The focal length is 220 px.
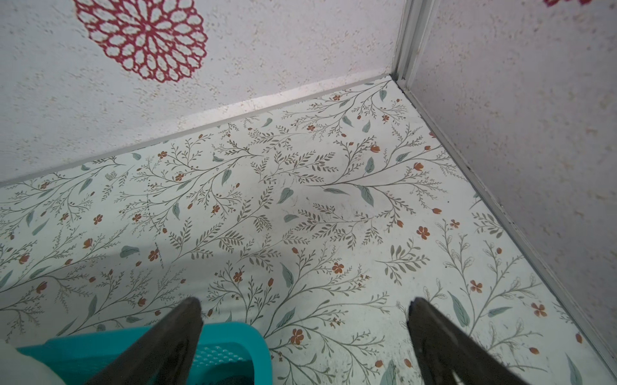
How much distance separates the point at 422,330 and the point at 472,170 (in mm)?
412

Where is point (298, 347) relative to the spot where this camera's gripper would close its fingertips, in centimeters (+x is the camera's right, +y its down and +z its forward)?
(-0.9, 12.6, 15.8)

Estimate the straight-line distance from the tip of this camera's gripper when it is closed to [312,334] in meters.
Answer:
0.20

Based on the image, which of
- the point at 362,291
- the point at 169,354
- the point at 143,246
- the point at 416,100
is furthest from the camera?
the point at 416,100

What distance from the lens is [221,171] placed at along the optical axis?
393mm

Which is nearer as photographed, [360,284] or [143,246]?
[360,284]

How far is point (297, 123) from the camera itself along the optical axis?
1.416ft

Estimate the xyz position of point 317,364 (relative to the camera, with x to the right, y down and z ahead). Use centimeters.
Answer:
(1.2, 18.8, 24.3)

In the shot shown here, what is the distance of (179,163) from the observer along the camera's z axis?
1.352 ft

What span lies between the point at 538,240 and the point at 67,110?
812 millimetres

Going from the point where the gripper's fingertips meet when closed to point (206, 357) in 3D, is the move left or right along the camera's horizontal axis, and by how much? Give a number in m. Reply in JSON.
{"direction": "left", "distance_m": 0.090}

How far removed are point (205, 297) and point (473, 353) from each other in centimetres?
30.7

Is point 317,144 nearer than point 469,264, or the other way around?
point 469,264

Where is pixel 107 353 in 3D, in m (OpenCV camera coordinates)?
(-0.158, 0.124, 0.171)

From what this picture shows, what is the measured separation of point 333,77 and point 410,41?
165 mm

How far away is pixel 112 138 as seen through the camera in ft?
1.52

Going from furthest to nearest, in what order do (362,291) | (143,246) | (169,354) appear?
(143,246) > (362,291) > (169,354)

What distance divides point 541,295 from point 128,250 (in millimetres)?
559

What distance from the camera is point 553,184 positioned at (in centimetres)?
27.8

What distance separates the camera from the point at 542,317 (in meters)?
0.24

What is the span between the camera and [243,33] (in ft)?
1.25

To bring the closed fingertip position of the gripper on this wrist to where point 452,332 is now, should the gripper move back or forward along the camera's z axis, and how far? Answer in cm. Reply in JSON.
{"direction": "back", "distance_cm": 2.3}

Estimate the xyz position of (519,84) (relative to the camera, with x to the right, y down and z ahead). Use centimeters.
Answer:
(28.5, -12.8, 28.8)

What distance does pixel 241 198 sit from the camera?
360 millimetres

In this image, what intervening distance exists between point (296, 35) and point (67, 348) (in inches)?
19.06

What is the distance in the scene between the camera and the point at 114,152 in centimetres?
44.5

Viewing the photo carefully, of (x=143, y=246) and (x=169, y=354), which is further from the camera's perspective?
(x=143, y=246)
